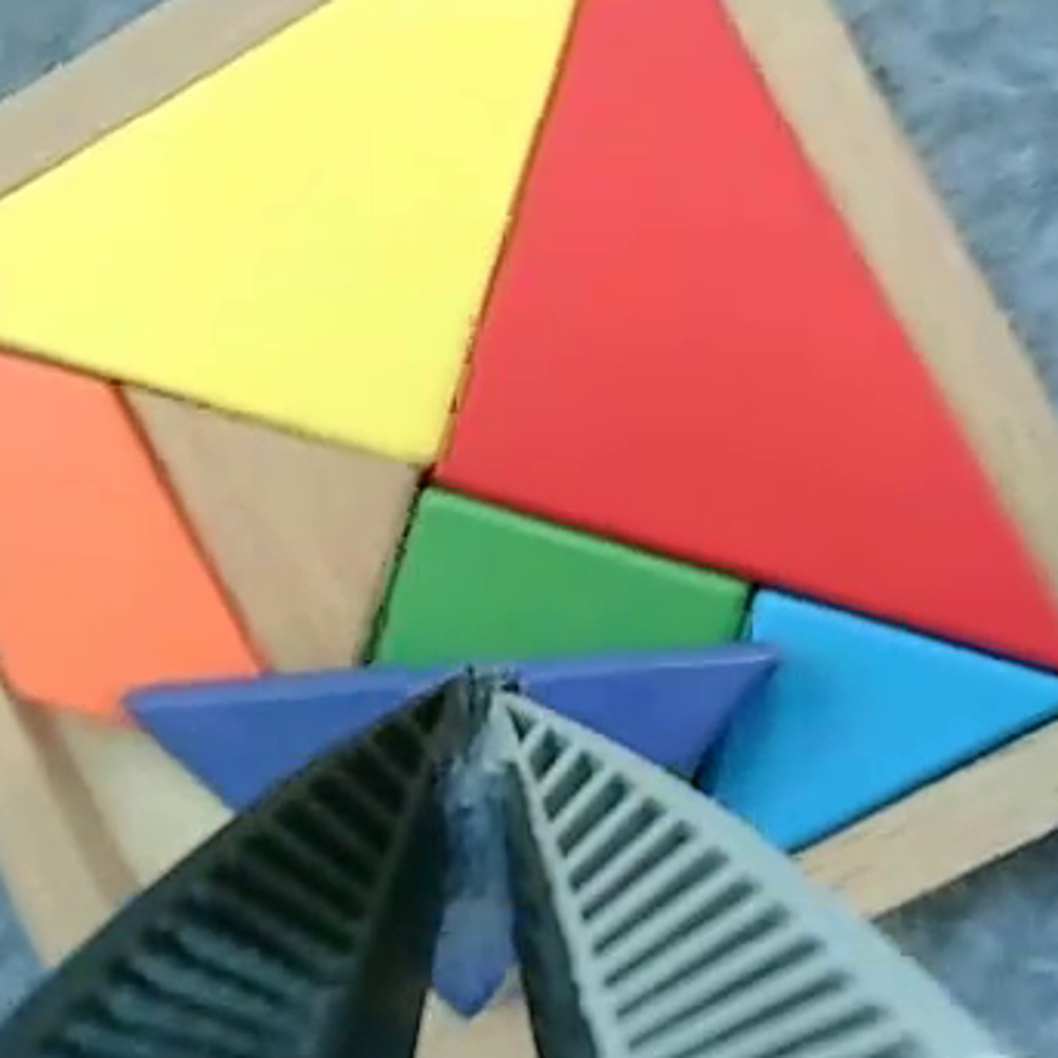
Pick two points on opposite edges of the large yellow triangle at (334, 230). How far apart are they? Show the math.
Real size ~ 4.5 cm
Endpoints: (232, 61), (446, 415)
Size in the image = sqrt((446 - 232)**2 + (415 - 61)**2) = 414 px
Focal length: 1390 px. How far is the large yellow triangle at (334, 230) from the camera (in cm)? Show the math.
Distance = focal length * real size / size in the image = 1390 * 4.5 / 414 = 15.1 cm
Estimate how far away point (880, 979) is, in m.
0.088
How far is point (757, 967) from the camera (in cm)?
8.9
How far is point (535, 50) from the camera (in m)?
0.144
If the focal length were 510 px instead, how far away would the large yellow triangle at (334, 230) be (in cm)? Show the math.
Distance = focal length * real size / size in the image = 510 * 4.5 / 414 = 5.5 cm
